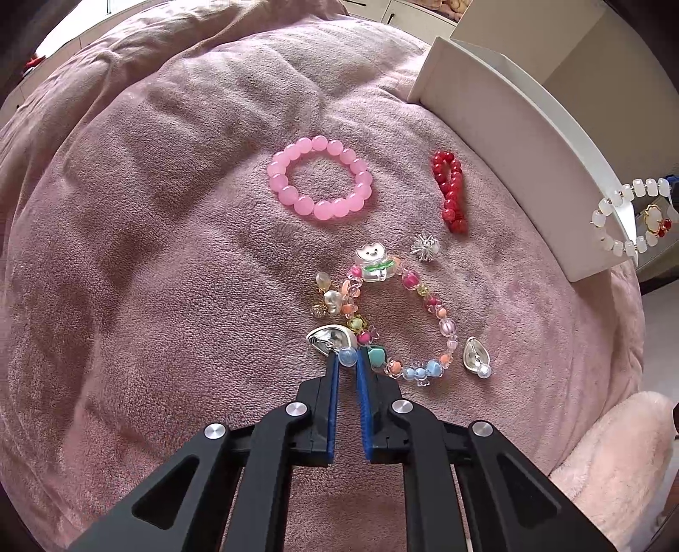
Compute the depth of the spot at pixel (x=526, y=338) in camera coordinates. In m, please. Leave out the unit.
0.169
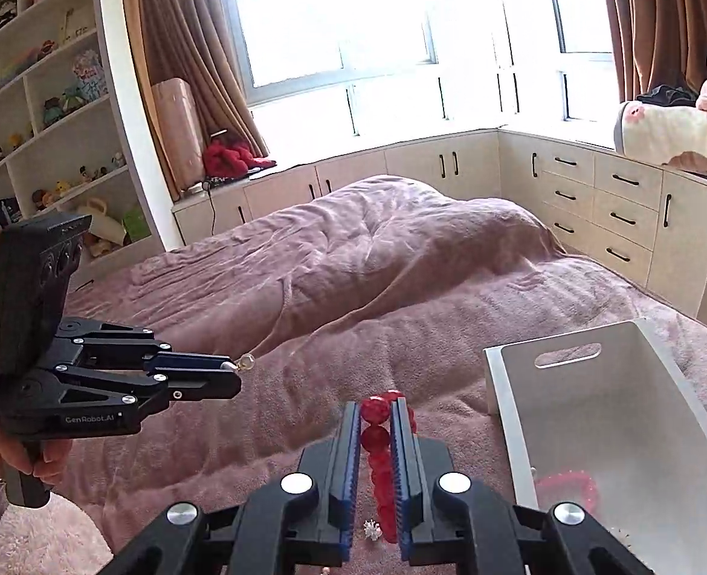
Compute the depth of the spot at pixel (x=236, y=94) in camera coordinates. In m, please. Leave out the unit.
1.834
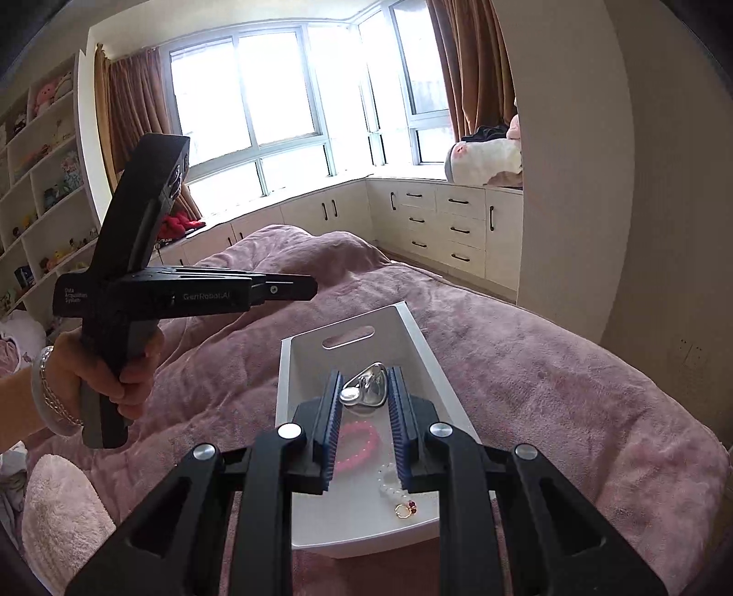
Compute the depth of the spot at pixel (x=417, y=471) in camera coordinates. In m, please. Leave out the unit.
0.063
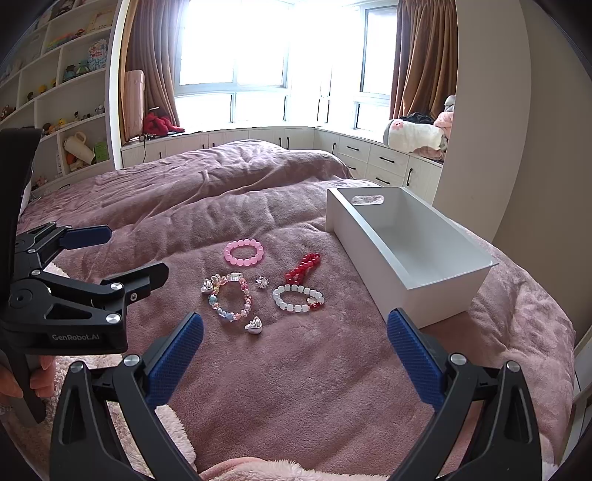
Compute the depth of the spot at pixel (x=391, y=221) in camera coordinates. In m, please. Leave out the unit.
0.499
